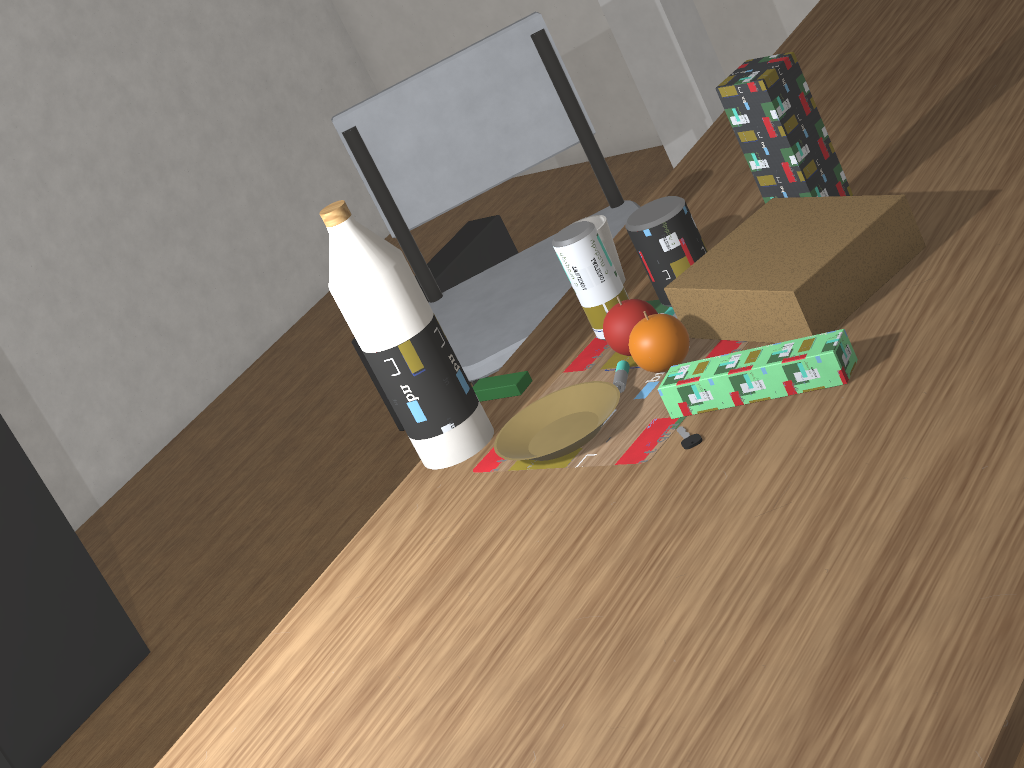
- Let me know the depth of the plate located at (557, 422).
- Roughly 2.15 meters
- Based on this photo, what's the distance between the key located at (689, 439) and the box located at (796, 268)?
- Roughly 0.23 meters
- How far into the scene is the key located at (689, 439), counting from the camera?
- Roughly 1.98 meters
- Quick check: how far is point (102, 491) from the plate located at (557, 422)?
- Roughly 2.94 meters
